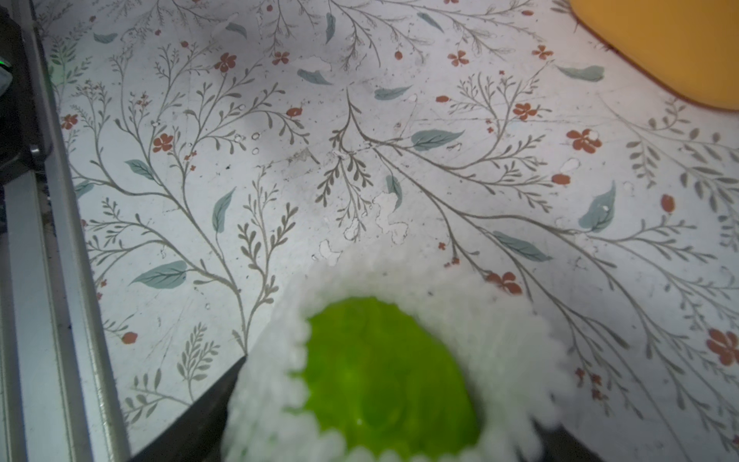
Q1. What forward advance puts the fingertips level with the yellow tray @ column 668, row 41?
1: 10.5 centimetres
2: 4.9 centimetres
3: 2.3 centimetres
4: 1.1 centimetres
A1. 1

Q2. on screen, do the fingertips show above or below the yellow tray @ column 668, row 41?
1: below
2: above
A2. 1

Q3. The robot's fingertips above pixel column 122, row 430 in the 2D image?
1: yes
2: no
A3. 1

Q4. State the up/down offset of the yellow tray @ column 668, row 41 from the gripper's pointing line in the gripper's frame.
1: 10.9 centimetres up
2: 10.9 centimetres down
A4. 1

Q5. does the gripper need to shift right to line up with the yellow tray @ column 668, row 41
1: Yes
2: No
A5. 1

